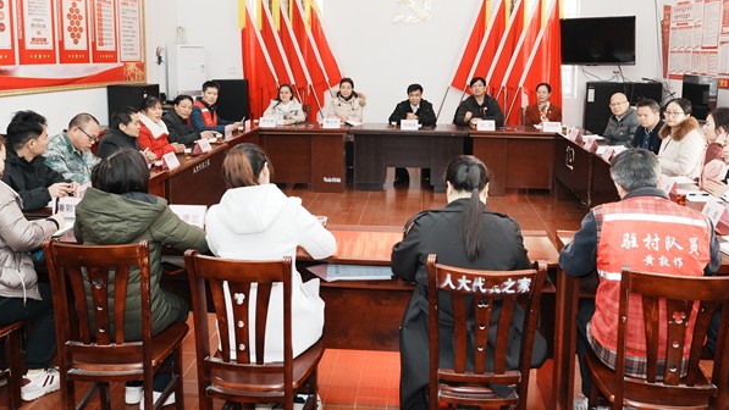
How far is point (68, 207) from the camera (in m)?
3.375
